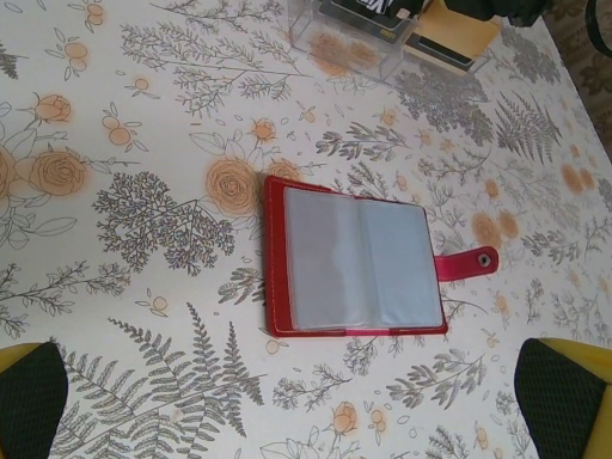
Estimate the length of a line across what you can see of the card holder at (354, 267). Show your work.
Actual size ≈ 10.2 cm
Edges: (381, 200), (381, 335)
Size in the image = 335 - 200 = 135 px
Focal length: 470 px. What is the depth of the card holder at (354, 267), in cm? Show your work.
Depth = focal length × actual size / size in the image = 470 × 10.2 / 135 = 35.5 cm
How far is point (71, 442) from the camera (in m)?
0.211
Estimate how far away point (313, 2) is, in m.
0.379
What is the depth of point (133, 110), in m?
0.291
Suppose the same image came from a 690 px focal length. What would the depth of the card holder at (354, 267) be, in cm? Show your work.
Depth = focal length × actual size / size in the image = 690 × 10.2 / 135 = 52.1 cm
